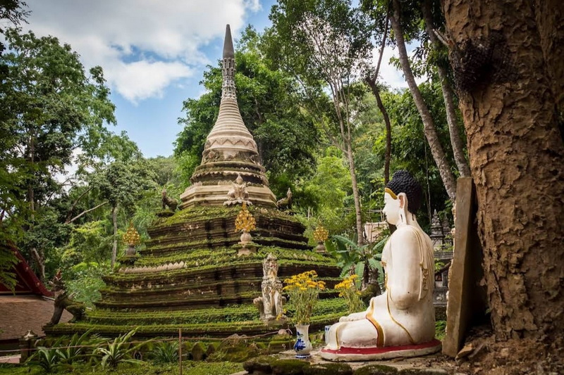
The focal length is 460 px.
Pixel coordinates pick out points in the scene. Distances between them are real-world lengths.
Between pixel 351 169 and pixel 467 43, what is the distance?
1642 cm

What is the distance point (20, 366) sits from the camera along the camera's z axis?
10.7m

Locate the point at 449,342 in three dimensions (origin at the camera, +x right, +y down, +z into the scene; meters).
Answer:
(1.28, 1.19, 3.52)

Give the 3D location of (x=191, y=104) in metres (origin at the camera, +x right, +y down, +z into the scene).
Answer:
(-5.56, -5.11, 28.31)

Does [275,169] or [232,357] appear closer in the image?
[232,357]

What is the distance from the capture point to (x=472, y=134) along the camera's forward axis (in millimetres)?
3688

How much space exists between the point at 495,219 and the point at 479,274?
1.83ft

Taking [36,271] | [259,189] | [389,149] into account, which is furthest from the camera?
[36,271]

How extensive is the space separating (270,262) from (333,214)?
70.9 feet

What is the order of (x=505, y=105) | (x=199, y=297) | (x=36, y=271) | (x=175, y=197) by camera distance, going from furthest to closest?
1. (x=175, y=197)
2. (x=36, y=271)
3. (x=199, y=297)
4. (x=505, y=105)

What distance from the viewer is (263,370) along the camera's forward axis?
12.8 feet

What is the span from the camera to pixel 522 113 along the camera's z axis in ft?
11.2

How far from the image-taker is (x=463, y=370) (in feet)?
10.6

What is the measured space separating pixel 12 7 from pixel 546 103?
10.0 meters

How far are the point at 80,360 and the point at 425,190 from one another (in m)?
14.3

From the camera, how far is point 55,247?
23281 mm

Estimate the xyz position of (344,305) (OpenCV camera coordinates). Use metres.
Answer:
(1.73, 3.29, 12.80)

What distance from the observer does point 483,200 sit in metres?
3.49

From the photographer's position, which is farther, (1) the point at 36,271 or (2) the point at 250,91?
(2) the point at 250,91

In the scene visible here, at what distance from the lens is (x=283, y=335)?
360 inches

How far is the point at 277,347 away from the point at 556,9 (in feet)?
22.3

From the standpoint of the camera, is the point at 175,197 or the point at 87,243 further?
the point at 175,197

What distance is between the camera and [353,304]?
7375 millimetres
